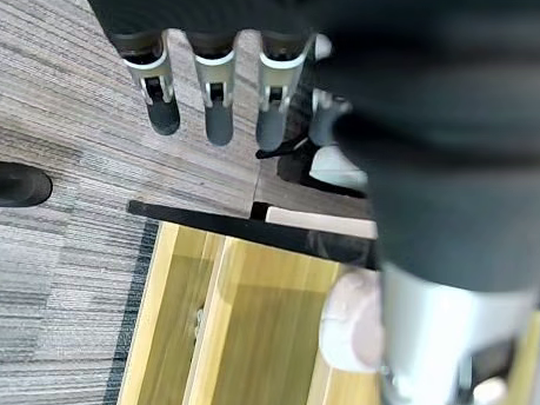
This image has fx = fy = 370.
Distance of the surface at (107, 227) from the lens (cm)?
Maybe 62.1 cm.
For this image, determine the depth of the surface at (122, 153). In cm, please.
62.5 cm.
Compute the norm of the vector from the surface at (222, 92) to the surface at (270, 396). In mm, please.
441 mm
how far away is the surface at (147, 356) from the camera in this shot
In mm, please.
Roughly 584 mm.
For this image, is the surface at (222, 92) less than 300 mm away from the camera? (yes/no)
yes
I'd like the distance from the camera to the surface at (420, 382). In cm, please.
Somewhere near 10.1 cm.
